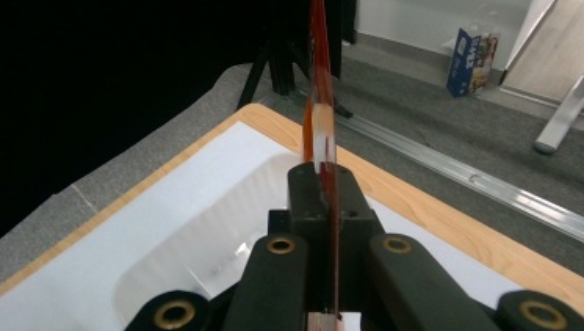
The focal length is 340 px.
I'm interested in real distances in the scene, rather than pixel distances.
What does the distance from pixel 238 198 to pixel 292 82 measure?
4.427ft

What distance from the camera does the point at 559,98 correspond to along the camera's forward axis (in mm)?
1443

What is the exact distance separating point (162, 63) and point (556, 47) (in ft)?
5.98

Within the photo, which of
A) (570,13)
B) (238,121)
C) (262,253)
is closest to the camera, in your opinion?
(262,253)

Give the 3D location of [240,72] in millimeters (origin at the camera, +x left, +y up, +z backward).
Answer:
(270, 481, -1774)

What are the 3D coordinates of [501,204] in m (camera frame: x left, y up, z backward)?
(-0.712, -0.133, -1.157)

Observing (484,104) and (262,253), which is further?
(484,104)

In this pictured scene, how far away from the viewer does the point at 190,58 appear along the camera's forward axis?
1364 mm

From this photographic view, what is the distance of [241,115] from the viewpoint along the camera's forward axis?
617mm

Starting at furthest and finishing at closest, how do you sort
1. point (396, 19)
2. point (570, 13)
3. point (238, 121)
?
point (570, 13), point (396, 19), point (238, 121)

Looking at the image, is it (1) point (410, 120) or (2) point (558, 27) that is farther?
(2) point (558, 27)

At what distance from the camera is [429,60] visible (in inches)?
65.84

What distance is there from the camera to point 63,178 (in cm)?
121.8

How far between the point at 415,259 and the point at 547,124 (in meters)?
1.58

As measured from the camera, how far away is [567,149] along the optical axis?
50.10 inches

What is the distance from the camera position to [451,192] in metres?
1.21

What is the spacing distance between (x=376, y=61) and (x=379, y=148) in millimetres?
613

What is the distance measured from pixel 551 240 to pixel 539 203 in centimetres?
13.9

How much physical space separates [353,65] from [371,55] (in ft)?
0.41

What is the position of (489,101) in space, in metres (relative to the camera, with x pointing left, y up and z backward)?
(-0.858, 0.279, -1.489)

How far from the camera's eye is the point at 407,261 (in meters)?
0.07

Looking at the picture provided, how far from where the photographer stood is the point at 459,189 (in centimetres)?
121.6

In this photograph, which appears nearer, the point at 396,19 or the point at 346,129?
the point at 346,129
